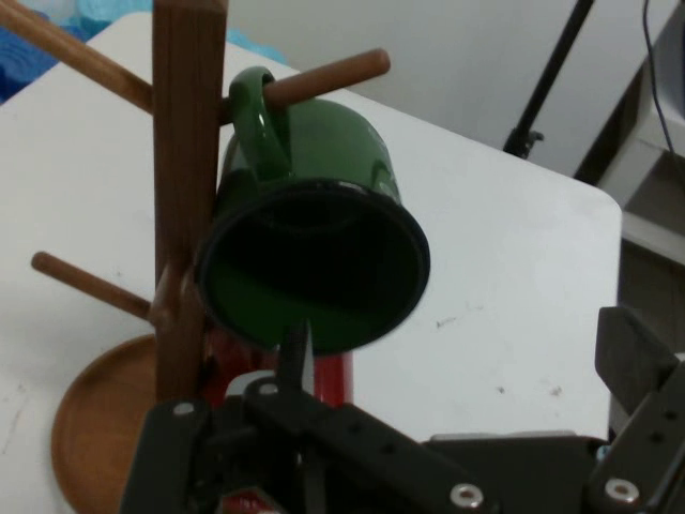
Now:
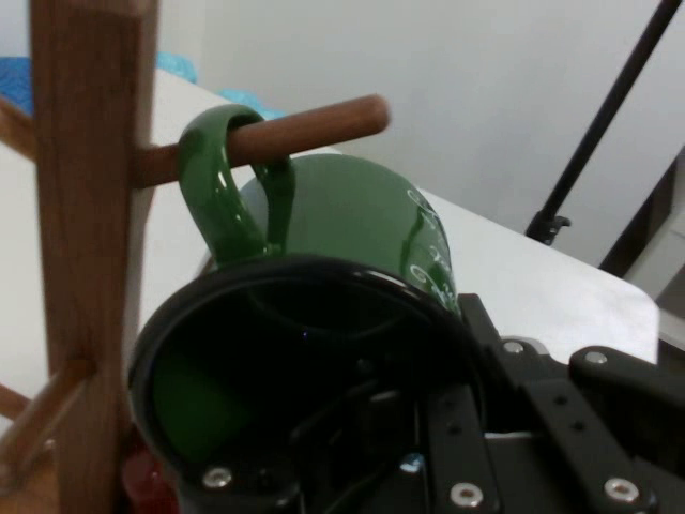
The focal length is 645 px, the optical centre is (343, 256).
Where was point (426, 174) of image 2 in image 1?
[408, 101]
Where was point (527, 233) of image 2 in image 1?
[504, 149]
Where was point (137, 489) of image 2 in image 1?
[219, 353]
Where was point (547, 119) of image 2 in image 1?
[519, 39]
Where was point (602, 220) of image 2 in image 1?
[574, 132]
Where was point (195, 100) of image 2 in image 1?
hidden
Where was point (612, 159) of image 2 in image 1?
[581, 73]
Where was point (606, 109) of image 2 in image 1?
[569, 28]
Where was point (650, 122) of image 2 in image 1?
[614, 36]
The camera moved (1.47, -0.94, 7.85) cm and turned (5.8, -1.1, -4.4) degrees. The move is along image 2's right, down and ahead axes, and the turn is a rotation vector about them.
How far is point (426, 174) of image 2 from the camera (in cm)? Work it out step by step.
In image 1: (408, 101)
Lens distortion: small
Without the rotation = (408, 101) rotated by (-5.8, 1.1, 4.4) degrees = (428, 174)
Disparity in x = 428 - 426 = 2 px, too small to triangulate
Estimated depth ~ 108.0 cm
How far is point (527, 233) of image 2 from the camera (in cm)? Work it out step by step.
In image 1: (504, 149)
Lens distortion: small
Without the rotation = (504, 149) rotated by (-5.8, 1.1, 4.4) degrees = (521, 228)
Disparity in x = 521 - 527 = -6 px, too small to triangulate
Estimated depth ~ 79.9 cm
